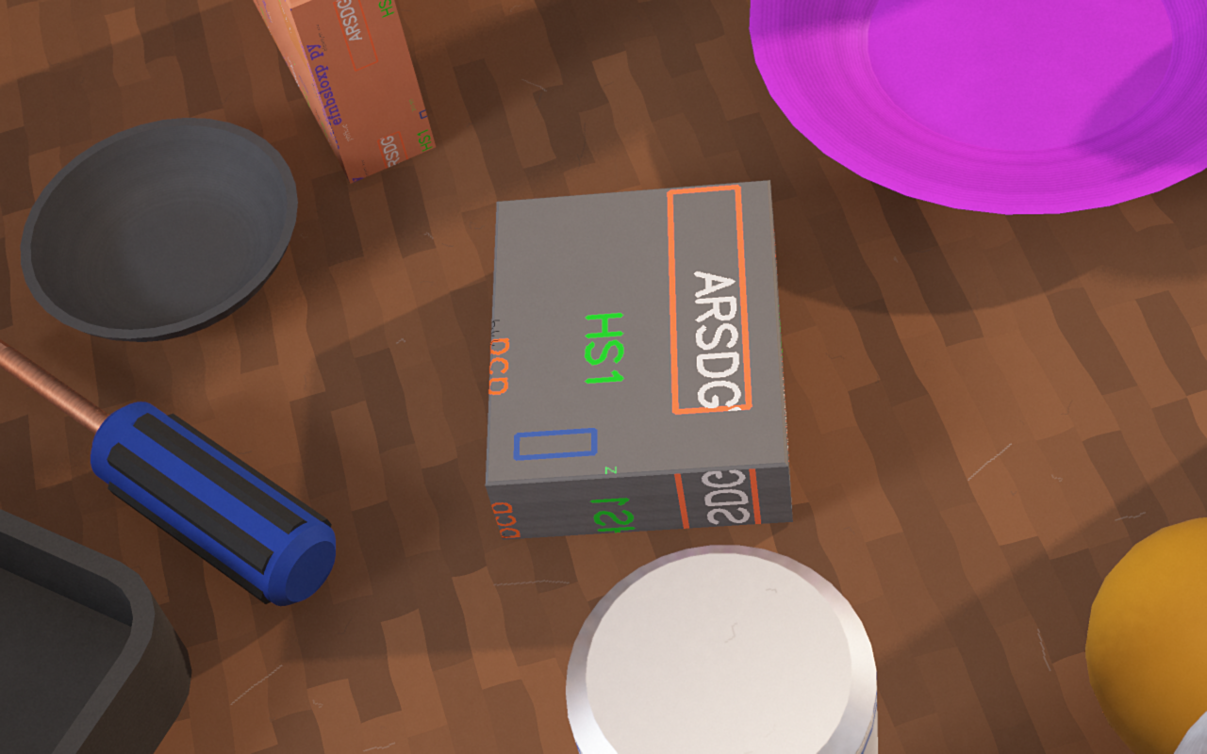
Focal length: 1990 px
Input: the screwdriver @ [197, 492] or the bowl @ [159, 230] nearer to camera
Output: The screwdriver.
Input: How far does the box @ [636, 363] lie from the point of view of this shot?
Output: 505 millimeters.
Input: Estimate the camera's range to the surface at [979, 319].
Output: 534 millimeters.
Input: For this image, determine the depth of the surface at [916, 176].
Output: 545 millimeters.
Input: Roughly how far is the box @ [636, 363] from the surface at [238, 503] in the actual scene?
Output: 106 millimeters.
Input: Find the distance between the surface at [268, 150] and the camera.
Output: 572 millimeters.
